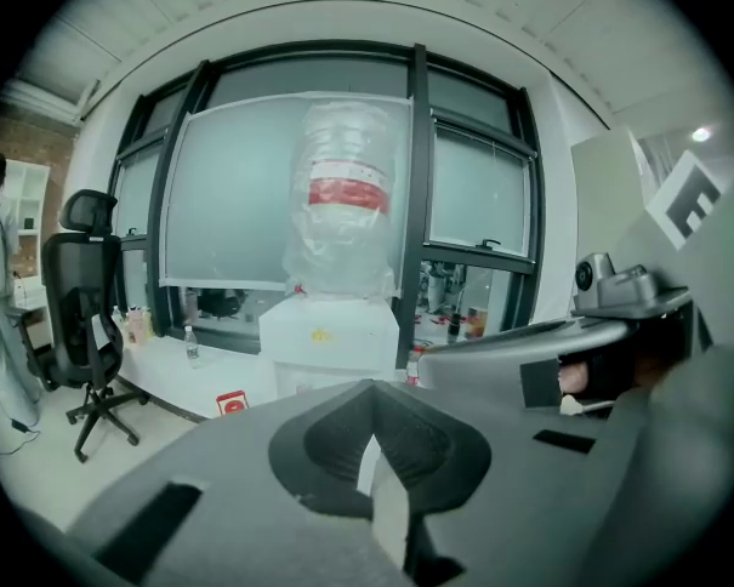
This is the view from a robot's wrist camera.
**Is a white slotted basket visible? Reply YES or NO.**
NO

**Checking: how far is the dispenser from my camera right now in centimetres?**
35.9

